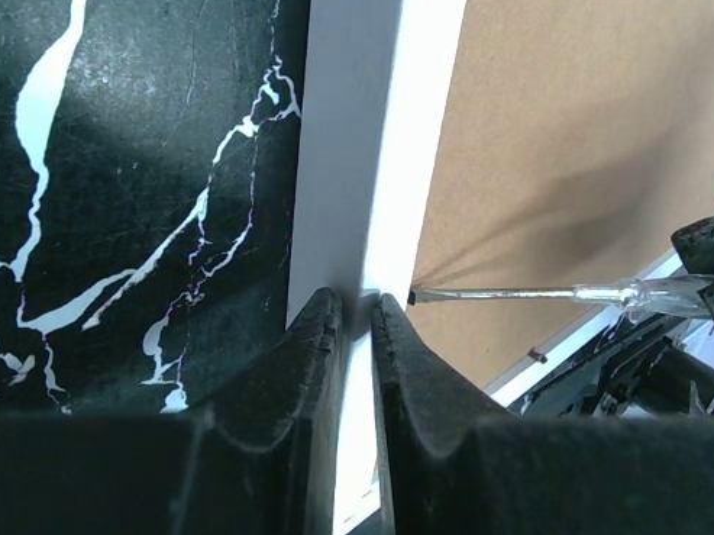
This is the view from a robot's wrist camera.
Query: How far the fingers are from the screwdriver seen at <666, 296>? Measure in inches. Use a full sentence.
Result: The distance from the fingertips to the screwdriver seen at <666, 296> is 4 inches.
